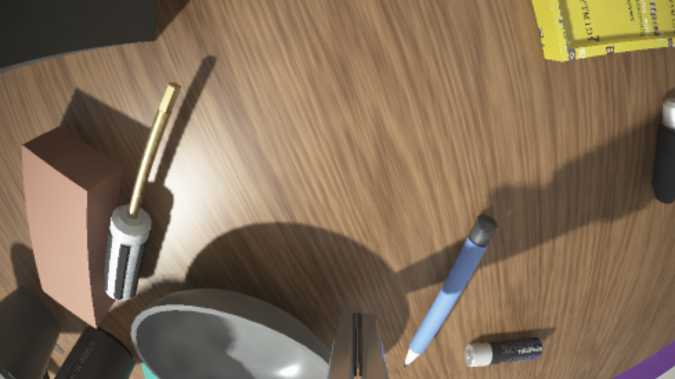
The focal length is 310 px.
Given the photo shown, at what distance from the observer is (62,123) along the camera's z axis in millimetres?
111

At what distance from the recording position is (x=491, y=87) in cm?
9.8

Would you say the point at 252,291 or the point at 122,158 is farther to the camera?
the point at 252,291

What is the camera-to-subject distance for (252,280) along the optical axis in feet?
0.469

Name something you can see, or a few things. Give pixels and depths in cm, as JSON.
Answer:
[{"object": "battery", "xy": [502, 352], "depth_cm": 14.7}, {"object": "plug", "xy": [671, 151], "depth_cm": 8.4}, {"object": "bowl", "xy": [234, 356], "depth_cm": 16.9}, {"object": "pen", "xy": [452, 284], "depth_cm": 12.8}, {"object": "block", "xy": [71, 219], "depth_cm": 10.3}, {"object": "screwdriver", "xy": [133, 222], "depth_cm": 11.6}]

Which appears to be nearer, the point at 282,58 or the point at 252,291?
the point at 282,58

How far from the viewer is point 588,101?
95 mm

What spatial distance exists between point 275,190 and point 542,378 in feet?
0.829

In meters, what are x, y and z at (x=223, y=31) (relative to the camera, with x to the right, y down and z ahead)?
(-0.040, -0.056, 0.095)

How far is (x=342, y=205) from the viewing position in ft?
0.402

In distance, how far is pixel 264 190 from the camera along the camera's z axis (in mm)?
122

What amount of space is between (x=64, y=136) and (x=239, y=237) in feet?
0.340

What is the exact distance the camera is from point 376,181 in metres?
0.117

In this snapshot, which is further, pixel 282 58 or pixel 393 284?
pixel 393 284

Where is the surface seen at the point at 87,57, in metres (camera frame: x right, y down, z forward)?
(-0.109, -0.059, 0.098)

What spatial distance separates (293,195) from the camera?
122 mm

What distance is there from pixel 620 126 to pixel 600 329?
0.532 ft

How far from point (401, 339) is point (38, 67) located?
0.805ft
